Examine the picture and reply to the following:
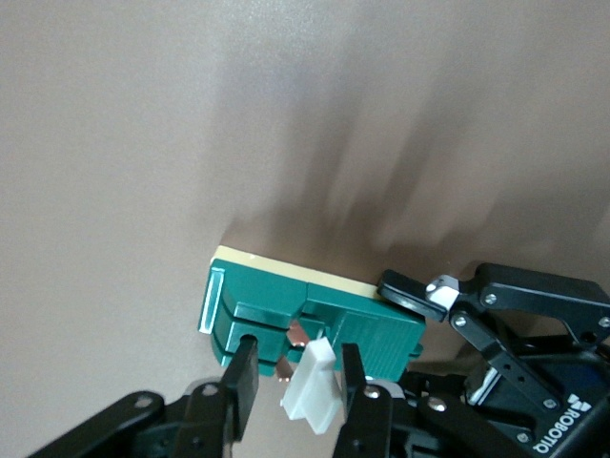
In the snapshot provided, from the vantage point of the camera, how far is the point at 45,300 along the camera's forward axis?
22.0 centimetres

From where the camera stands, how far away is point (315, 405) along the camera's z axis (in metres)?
0.151

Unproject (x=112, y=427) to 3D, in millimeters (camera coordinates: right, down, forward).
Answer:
(-54, 55, 101)

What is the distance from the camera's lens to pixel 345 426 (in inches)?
3.69

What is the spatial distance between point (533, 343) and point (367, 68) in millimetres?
161

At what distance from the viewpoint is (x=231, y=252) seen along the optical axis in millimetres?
204

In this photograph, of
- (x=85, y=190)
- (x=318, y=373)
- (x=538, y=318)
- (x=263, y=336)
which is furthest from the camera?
(x=538, y=318)

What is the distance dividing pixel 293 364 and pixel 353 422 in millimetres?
120

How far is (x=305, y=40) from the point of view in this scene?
16.9cm

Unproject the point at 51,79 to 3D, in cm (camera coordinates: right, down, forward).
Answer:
(-12.2, -7.2, 17.5)

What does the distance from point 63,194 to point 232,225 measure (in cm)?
9.1

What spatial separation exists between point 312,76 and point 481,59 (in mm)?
80

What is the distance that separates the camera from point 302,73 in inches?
6.86

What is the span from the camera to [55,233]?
0.204 metres

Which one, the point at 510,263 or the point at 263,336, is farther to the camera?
the point at 510,263

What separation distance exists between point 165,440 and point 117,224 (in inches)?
5.65

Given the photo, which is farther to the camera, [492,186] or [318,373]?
[492,186]

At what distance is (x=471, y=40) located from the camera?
0.169m

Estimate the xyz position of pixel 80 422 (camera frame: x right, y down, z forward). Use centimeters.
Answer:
(-16.0, 13.5, 25.8)

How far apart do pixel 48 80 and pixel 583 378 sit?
0.958 feet

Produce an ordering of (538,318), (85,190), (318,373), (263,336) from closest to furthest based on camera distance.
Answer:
(318,373), (263,336), (85,190), (538,318)

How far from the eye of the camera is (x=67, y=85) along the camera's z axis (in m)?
0.176

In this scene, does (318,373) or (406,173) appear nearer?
(318,373)
